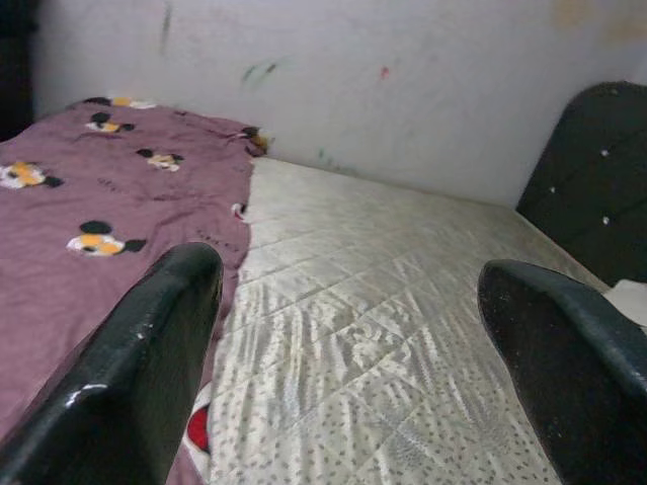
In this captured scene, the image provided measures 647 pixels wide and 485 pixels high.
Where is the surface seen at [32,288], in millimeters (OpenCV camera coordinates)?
(-441, 69, 634)

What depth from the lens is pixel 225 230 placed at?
927mm

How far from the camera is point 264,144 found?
59.07 inches

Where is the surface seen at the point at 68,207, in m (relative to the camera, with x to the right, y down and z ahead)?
(-0.526, -0.073, 0.858)

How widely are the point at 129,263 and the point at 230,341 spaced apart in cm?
24.6

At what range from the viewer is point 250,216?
3.476ft

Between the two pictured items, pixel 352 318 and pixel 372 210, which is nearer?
pixel 352 318

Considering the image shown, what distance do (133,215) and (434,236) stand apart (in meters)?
0.829

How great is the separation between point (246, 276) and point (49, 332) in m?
0.345

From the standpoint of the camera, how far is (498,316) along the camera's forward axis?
0.092 m

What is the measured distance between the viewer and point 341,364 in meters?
0.675

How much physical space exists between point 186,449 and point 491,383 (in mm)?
513

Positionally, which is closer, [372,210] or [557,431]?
[557,431]

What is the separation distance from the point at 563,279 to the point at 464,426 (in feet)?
2.052

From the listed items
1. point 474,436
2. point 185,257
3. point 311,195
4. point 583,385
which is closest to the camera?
point 583,385

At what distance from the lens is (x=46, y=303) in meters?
0.610

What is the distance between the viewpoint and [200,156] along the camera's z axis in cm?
125.7

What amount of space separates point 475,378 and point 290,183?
2.743 feet

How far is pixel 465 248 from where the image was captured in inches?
48.42

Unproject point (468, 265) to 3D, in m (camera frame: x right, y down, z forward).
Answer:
(0.395, 0.063, 1.126)

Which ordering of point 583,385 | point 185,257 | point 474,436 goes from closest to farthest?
point 583,385 < point 185,257 < point 474,436

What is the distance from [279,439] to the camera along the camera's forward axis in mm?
528

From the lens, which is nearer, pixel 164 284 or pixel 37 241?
pixel 164 284
